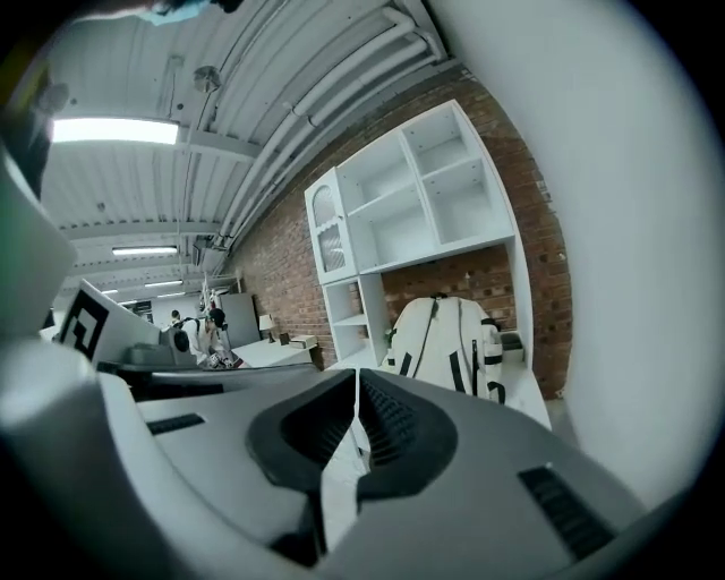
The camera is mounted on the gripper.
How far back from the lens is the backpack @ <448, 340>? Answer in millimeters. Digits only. 493
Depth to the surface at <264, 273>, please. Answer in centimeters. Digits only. 220.3
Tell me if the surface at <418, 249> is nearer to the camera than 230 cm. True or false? True.
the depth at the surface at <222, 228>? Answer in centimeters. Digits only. 211.7
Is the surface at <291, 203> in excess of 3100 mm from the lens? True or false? False.
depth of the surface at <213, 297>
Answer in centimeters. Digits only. 216.1
